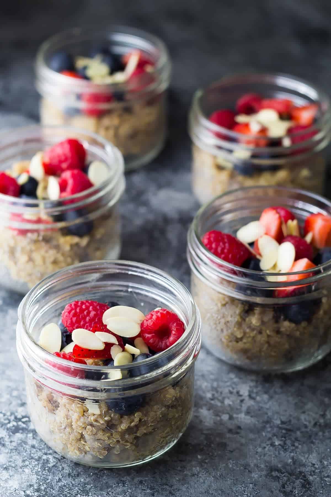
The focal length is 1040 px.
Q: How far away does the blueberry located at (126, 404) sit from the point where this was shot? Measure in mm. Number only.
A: 500
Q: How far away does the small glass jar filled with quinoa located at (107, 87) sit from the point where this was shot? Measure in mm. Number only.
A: 720
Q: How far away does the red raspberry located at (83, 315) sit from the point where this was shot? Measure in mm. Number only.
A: 533
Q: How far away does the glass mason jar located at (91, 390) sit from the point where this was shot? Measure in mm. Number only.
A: 497
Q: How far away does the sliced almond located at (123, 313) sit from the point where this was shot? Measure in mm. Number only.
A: 536
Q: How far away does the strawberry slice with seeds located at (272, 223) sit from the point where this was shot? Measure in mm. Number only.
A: 594
